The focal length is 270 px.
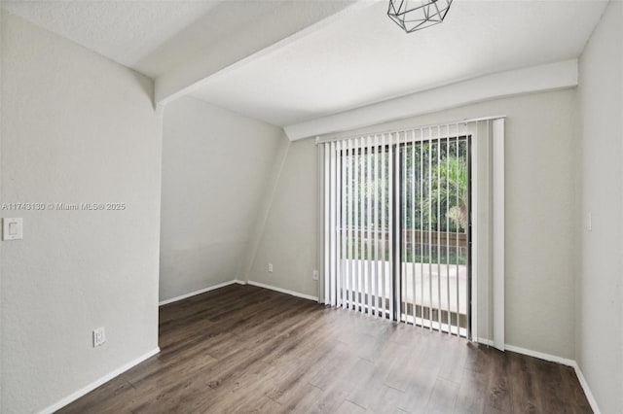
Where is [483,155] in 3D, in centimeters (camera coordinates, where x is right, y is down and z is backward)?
(160, -48, -254)

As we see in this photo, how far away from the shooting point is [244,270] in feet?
14.9

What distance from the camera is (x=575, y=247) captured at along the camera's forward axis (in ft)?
7.16

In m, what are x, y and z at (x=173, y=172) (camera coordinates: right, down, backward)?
(-1.51, -0.38, -3.00)

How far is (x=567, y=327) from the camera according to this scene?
222 centimetres

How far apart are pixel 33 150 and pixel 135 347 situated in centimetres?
163

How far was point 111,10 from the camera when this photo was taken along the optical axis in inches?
60.0

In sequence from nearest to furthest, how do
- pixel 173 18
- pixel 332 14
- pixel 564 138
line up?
pixel 332 14
pixel 173 18
pixel 564 138

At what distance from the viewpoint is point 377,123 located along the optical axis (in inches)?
124

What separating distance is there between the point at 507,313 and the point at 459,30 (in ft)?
7.73

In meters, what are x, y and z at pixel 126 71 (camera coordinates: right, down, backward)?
(-1.44, -1.05, -2.12)

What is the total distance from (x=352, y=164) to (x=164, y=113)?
211 centimetres

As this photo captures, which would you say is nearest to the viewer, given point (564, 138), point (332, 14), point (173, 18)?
point (332, 14)

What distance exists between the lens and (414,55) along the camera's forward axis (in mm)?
2055

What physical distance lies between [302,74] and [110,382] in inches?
111

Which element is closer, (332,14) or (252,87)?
(332,14)

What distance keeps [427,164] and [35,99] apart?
10.2 ft

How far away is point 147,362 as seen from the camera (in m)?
2.27

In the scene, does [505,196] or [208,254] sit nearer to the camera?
[505,196]

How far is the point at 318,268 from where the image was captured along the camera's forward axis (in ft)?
11.9

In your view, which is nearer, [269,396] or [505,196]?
[269,396]

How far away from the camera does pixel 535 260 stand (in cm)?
234

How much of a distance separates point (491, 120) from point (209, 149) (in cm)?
292
